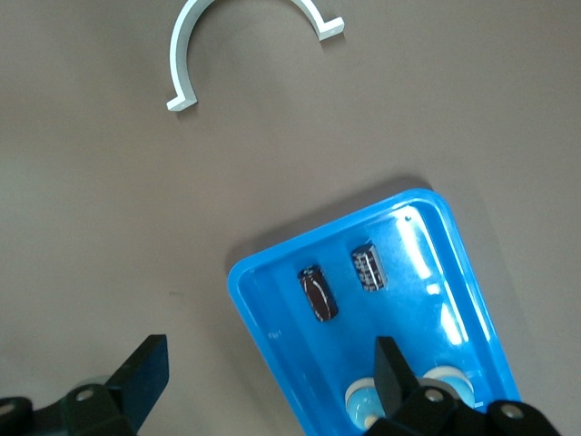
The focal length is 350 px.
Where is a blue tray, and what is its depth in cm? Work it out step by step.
Position in the image: (430, 306)
Endpoints: (269, 367), (479, 289)
Size in pixels = √((479 - 269)² + (367 - 289)²) = 224 px
Real size ≈ 26.0 cm
Depth = focal length × real size / size in pixels = 350 × 26.0 / 224 = 40.6 cm
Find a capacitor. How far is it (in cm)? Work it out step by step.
Position in the image: (311, 279)
Endpoints: (307, 268), (329, 319)
Size in pixels = √((329 - 307)² + (319 - 268)²) = 56 px
Real size ≈ 6.6 cm
Depth = focal length × real size / size in pixels = 350 × 6.6 / 56 = 41.2 cm
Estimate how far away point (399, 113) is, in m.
0.375
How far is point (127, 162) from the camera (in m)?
0.419
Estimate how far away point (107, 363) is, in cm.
49.8
